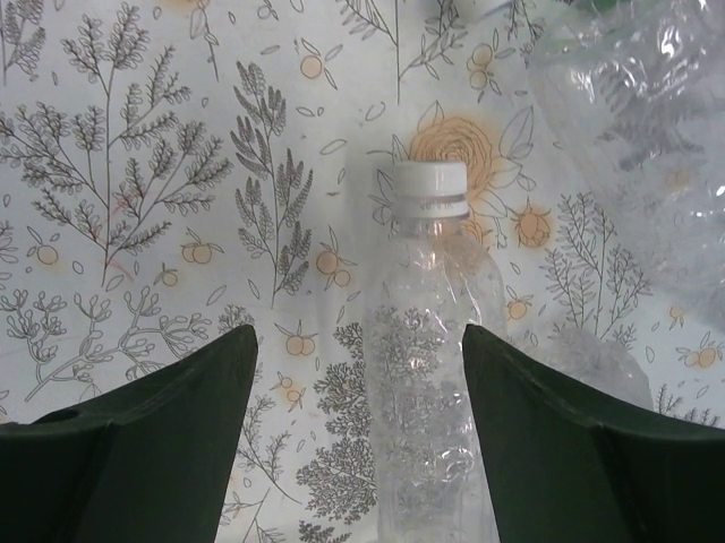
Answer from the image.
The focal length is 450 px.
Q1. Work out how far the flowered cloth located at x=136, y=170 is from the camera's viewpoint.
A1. Around 7.8 inches.

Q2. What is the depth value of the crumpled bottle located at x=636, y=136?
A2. Around 8.6 inches.

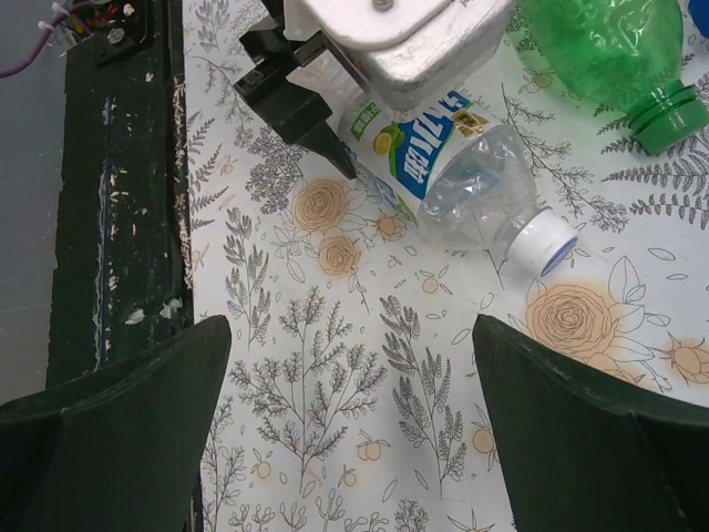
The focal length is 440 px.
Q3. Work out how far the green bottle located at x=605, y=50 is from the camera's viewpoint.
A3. Around 8.7 inches.

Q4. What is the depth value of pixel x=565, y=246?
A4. Around 8.0 inches.

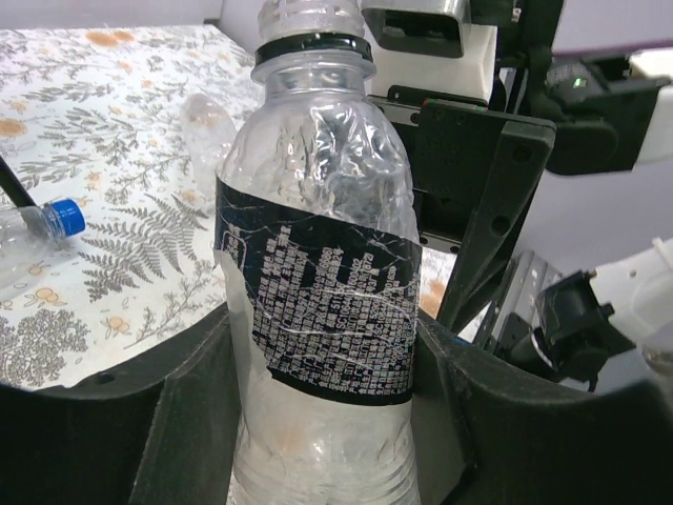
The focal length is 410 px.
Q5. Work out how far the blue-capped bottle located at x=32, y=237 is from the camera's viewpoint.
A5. Around 13.5 inches.

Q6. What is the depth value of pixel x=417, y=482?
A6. Around 4.3 inches.

